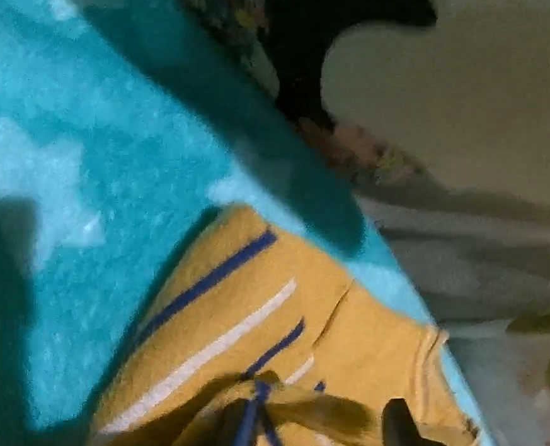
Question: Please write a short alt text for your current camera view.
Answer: A yellow striped garment on a plush turquoise fabric.

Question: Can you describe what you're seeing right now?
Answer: I see a mustard-yellow piece of clothing with navy and white stripes lying on a fuzzy turquoise fabric with paler patches, with a blurry pale area and dark shapes beyond its edge.

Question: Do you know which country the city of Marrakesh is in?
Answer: Morocco

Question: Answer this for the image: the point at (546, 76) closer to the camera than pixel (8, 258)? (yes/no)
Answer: Yes

